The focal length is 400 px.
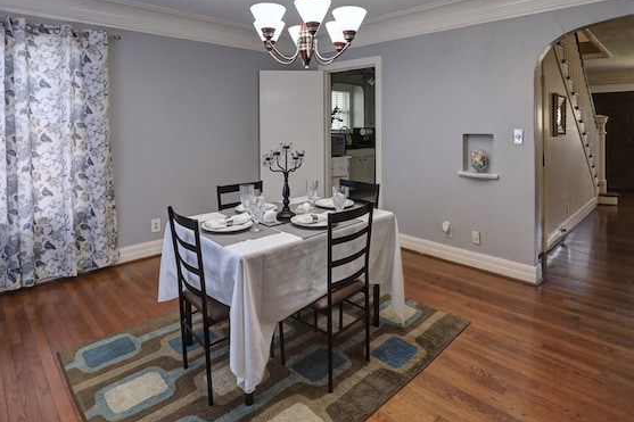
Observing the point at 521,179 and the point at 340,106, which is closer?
the point at 521,179

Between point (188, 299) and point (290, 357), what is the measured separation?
702 mm

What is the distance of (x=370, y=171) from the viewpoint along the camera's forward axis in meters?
8.02

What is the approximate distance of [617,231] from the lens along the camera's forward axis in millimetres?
5225

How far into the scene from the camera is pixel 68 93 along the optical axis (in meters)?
3.37

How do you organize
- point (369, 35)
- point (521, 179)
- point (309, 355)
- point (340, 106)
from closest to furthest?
point (309, 355) < point (521, 179) < point (369, 35) < point (340, 106)

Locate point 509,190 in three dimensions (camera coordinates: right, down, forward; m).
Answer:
(1.70, -0.18, 3.59)

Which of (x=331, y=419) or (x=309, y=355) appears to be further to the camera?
(x=309, y=355)

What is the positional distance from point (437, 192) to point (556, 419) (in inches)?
98.4

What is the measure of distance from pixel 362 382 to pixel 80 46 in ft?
11.5

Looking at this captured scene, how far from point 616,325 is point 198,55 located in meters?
4.35

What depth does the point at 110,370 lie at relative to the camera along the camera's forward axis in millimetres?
2236

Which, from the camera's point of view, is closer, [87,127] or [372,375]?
[372,375]

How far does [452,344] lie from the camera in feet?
8.33

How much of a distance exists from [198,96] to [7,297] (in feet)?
8.38

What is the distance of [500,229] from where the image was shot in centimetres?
369

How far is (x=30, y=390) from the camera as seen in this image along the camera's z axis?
2068 millimetres

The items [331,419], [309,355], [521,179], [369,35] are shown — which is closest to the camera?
[331,419]

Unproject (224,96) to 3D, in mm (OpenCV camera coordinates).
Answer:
(-1045, -1301, 4502)

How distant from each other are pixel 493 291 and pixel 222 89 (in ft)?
11.2

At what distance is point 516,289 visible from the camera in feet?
11.1

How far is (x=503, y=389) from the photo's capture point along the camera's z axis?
2099mm

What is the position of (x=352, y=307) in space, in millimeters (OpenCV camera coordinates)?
(261, 719, 2990)
